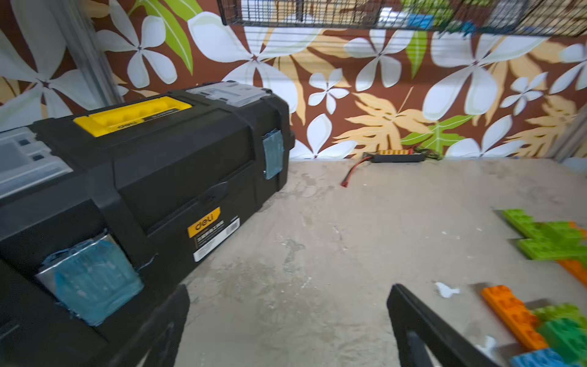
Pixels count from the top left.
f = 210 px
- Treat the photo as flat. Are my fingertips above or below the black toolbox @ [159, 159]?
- below
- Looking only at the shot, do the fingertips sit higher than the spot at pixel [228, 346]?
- yes
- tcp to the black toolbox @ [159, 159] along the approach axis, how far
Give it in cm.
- approx. 12.8 cm
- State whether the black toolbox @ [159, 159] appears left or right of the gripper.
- left
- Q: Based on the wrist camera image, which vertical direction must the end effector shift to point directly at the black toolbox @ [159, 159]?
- up
